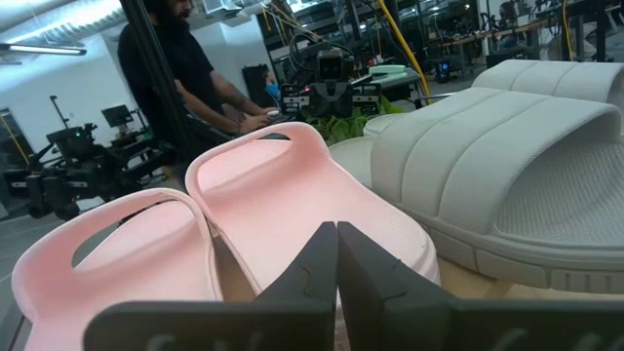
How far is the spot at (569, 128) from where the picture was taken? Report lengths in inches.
I'd estimate 5.2 in.
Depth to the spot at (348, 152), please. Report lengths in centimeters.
28.5 cm or so.
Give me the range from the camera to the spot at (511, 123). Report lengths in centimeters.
Around 14.3 cm.
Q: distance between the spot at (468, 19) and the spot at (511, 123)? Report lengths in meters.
Close to 4.312 m.
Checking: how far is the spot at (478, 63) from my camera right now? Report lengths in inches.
Looks like 142.5 in.
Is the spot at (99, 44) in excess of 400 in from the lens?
nope
